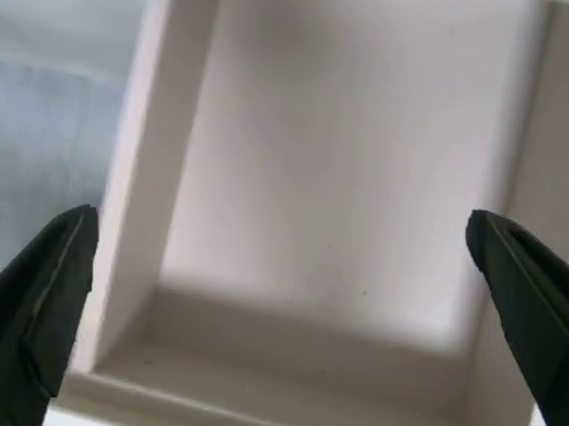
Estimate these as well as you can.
From the camera, how far is the open drawer at (343, 146)? Roughly is fine. Spell it out. nineteen inches
camera to the spot at pixel (320, 380) distance pls
Roughly is fine. Spell it out. twenty inches
Say the depth of the spot at pixel (503, 167). Roughly is fine. Spell it out. nineteen inches
